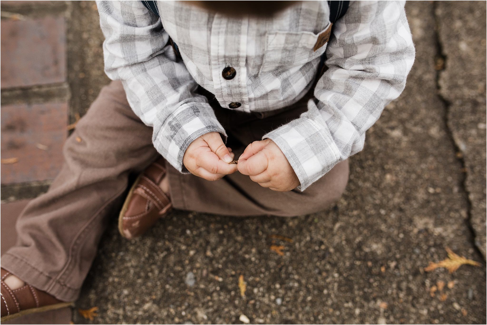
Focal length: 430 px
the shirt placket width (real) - 31 mm
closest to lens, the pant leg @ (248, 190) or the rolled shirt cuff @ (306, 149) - The rolled shirt cuff
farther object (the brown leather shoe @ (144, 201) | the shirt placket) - The brown leather shoe
